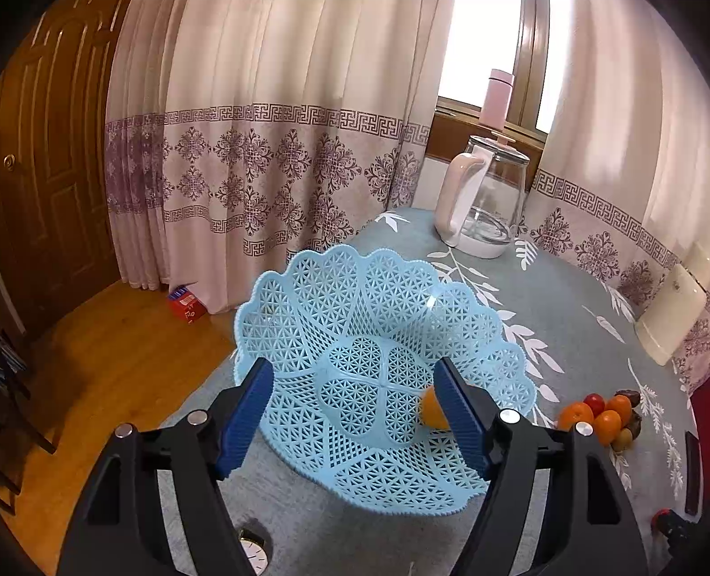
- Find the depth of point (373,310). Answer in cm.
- The depth is 25 centimeters.
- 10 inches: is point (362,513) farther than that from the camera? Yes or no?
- no
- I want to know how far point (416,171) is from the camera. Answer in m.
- It's 0.62 meters away.
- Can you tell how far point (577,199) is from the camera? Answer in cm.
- 47 centimeters from the camera.
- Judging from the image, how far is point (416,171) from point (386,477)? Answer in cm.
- About 64 centimeters apart.
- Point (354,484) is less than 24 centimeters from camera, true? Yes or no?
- yes
